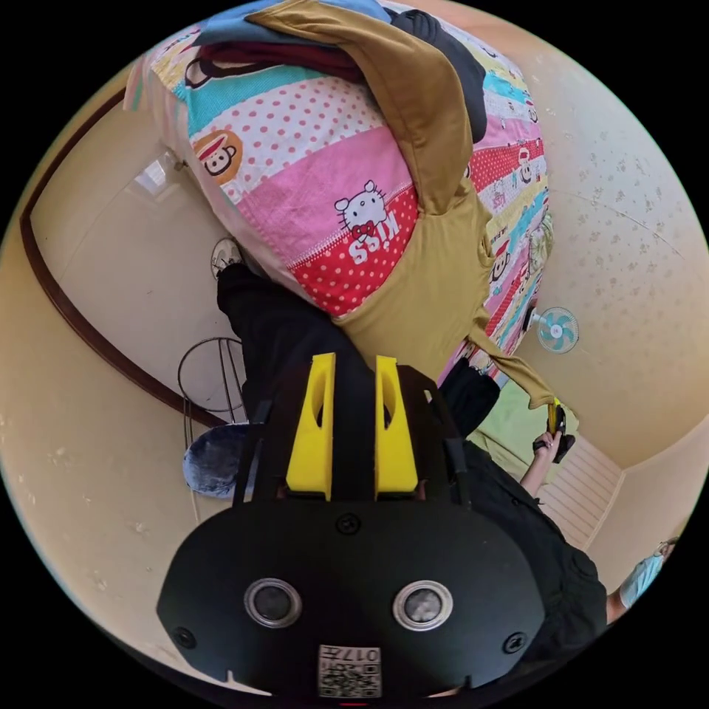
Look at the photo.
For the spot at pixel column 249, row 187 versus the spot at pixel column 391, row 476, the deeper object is the spot at pixel column 249, row 187.
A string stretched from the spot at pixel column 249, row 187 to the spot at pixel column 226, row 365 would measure 85.2 centimeters.
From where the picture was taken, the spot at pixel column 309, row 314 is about 34.9 centimeters away.
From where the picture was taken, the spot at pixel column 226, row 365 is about 84.9 centimeters away.
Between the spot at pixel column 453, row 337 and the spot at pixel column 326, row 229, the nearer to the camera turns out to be the spot at pixel column 326, row 229.
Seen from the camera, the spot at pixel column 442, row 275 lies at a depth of 41.3 centimeters.
